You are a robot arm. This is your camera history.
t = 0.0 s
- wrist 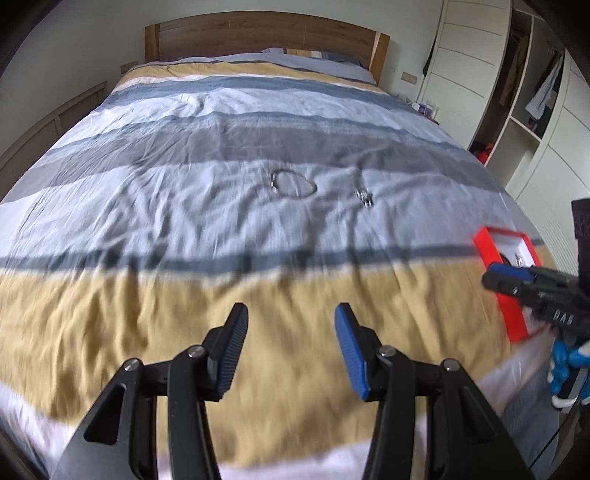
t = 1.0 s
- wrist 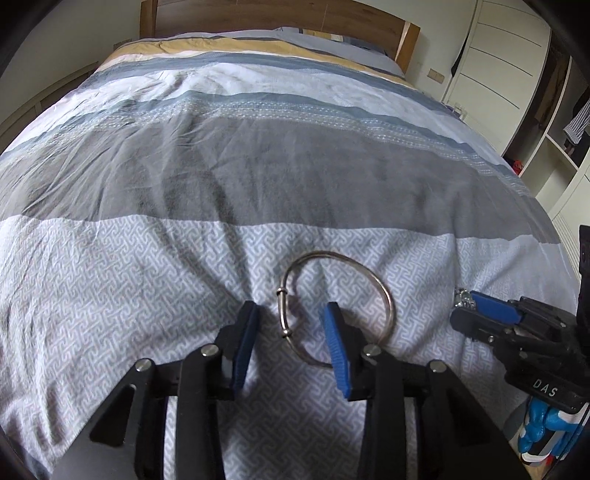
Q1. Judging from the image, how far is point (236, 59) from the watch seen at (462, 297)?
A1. 80.5 centimeters

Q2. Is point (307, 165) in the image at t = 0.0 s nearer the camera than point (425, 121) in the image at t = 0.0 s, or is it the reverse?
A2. point (307, 165) in the image at t = 0.0 s

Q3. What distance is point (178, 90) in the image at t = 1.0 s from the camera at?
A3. 27.7 centimeters

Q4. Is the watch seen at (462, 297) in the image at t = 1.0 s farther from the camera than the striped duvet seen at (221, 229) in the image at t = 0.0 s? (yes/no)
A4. no

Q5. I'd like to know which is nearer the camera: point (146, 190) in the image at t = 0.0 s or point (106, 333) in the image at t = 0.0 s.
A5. point (106, 333) in the image at t = 0.0 s

